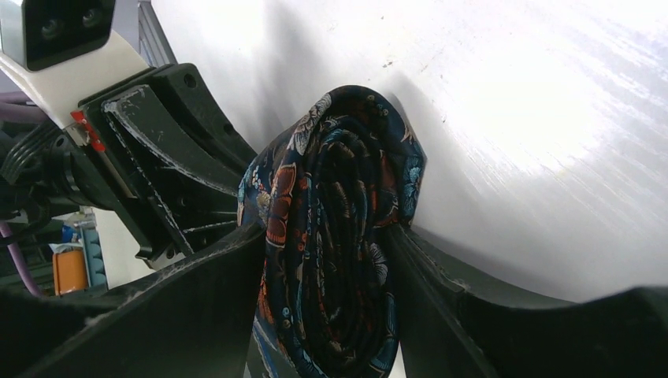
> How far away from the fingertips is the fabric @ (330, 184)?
3.1 centimeters
